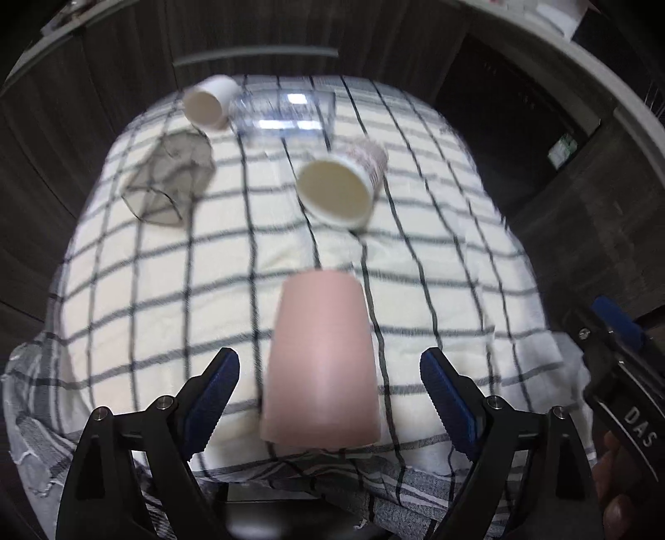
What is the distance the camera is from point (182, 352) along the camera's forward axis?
0.580 ft

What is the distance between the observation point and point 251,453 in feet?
0.52

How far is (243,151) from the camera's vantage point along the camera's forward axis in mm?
271

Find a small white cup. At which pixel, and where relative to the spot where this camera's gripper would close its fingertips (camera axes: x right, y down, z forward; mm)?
[210,106], offset (-153, -262, 115)

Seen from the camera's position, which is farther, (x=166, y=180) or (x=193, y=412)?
(x=166, y=180)

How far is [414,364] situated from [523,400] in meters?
0.13

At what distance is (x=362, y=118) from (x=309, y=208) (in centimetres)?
21.4

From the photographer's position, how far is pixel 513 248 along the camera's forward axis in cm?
27.3

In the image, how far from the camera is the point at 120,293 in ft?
0.60

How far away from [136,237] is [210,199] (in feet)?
0.30

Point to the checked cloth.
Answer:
(165, 291)

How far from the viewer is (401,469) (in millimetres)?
192

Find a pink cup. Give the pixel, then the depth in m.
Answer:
(322, 362), 0.128 m

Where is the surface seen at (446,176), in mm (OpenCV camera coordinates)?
(161, -145, 305)

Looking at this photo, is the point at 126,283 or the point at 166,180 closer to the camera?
the point at 126,283

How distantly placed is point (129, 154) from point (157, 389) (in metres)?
0.32

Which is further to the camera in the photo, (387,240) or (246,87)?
(246,87)

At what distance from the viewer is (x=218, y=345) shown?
18.5 cm

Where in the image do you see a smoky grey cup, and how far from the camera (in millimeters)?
[169, 182], 217 millimeters

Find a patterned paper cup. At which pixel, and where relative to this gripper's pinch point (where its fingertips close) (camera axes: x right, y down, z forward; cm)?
(338,186), offset (0.8, -11.5, 7.5)

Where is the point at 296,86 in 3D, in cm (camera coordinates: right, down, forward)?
(-5.8, -34.4, 35.0)

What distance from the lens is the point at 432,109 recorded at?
39.0 centimetres
